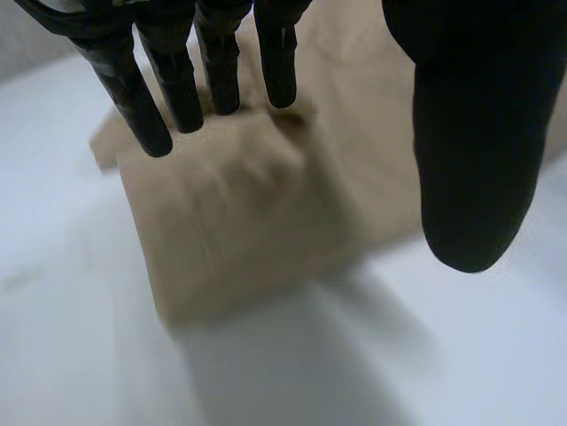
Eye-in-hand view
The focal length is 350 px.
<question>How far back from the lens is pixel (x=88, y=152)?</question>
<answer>43.9 cm.</answer>
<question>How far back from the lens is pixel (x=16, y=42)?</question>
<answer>58.9 cm.</answer>
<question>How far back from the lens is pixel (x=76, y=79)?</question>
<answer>61.1 cm.</answer>
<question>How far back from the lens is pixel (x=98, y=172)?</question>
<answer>40.8 cm.</answer>
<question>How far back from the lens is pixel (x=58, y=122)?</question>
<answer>50.8 cm.</answer>
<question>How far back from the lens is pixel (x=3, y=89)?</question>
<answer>61.4 cm.</answer>
